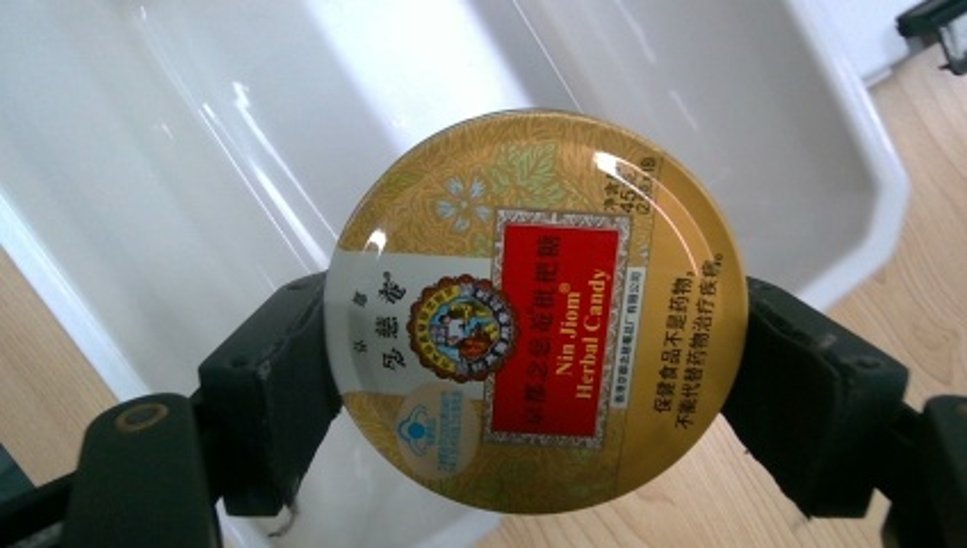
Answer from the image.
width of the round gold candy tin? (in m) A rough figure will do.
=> 0.07 m.
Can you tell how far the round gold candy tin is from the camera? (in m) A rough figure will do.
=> 0.08 m.
